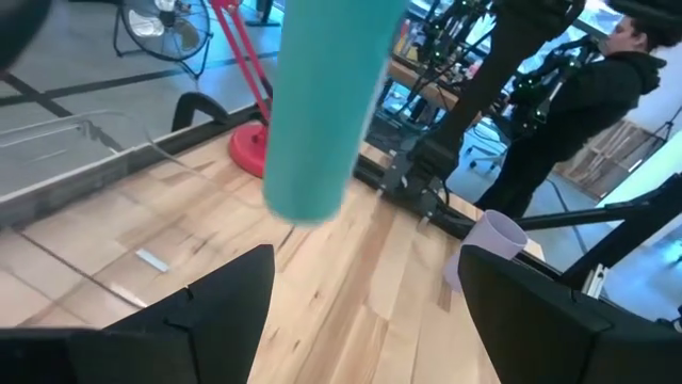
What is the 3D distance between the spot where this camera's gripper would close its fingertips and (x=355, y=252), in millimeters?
442

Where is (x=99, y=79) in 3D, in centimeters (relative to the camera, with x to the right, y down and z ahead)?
(-153.5, -72.9, 215.2)

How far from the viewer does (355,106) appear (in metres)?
0.161

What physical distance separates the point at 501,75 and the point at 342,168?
0.442 meters

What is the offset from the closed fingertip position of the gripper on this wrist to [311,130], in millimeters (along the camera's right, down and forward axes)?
(-25, -50, 55)

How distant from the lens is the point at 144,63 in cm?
254.9

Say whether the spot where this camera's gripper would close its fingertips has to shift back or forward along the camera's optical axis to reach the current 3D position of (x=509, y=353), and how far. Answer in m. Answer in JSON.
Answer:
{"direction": "back", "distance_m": 0.028}

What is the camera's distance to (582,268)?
660 millimetres

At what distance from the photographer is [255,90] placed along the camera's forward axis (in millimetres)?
549

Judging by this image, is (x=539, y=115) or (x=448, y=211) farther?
(x=539, y=115)

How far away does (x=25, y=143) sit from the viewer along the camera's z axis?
32.7 cm

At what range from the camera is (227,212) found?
494 millimetres

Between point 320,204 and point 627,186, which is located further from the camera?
point 627,186

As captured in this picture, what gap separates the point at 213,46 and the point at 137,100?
59.80 inches

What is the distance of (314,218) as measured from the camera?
199 millimetres

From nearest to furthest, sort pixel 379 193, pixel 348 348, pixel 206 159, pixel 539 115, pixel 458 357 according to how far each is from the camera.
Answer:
pixel 348 348, pixel 458 357, pixel 206 159, pixel 379 193, pixel 539 115

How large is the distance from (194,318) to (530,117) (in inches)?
84.42

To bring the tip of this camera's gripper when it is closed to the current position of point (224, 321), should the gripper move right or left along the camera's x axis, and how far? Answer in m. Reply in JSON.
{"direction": "left", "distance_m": 0.034}

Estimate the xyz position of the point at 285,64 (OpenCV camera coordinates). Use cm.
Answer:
(-2.6, -5.9, 15.5)

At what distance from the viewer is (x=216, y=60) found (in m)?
3.168

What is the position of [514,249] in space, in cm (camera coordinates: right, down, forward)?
(25.2, 7.9, 50.6)

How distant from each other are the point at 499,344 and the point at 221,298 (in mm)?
68

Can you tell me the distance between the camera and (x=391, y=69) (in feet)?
6.235

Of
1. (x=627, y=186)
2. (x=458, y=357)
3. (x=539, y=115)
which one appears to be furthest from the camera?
(x=627, y=186)

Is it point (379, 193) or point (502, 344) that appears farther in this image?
point (379, 193)

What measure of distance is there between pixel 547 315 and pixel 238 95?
2980mm

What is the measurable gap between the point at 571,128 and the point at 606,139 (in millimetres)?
3644
